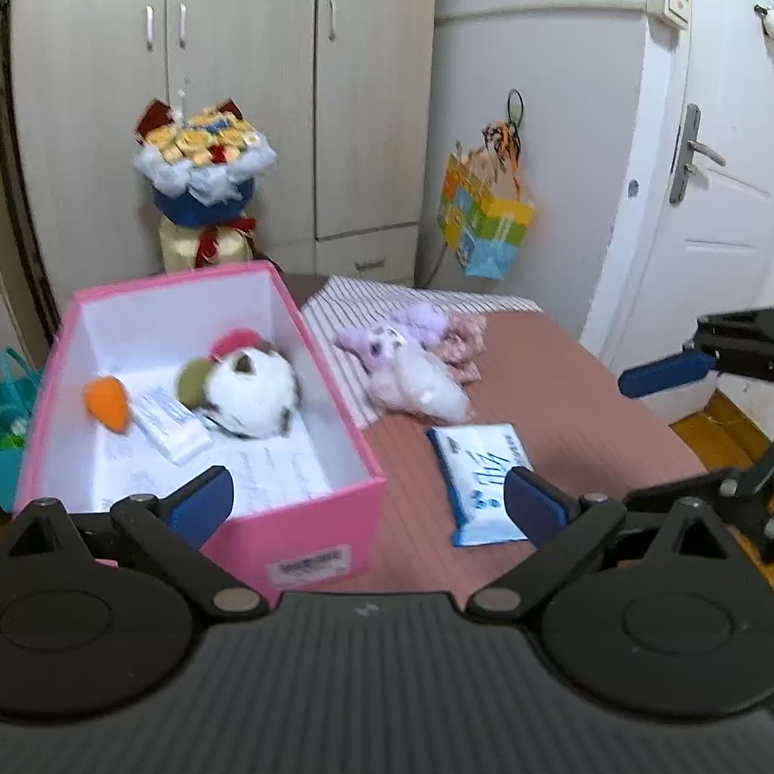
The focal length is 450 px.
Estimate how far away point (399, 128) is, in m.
1.083
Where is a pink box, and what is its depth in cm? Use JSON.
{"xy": [136, 328], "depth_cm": 40.8}
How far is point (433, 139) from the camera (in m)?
1.163
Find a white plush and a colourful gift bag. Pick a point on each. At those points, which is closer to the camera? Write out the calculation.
White plush: at (255, 404), depth ≈ 35.2 cm
Colourful gift bag: at (486, 216), depth ≈ 85.7 cm
Comparison: 35.2 < 85.7
Closer: white plush
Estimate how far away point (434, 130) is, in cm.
114.8
